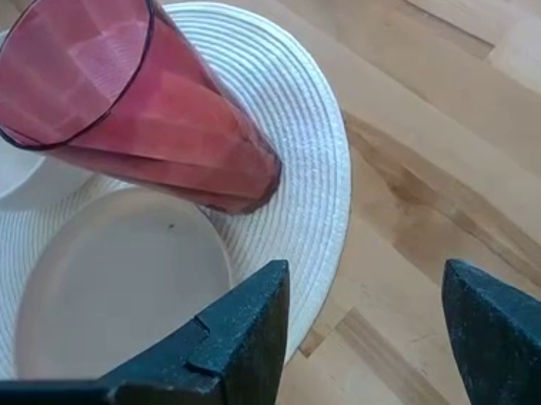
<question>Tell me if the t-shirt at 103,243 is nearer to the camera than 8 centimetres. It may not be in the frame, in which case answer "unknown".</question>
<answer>unknown</answer>
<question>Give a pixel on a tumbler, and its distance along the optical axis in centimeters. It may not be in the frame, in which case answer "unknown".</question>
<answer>136,87, 19.6 centimetres</answer>
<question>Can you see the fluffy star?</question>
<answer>No</answer>
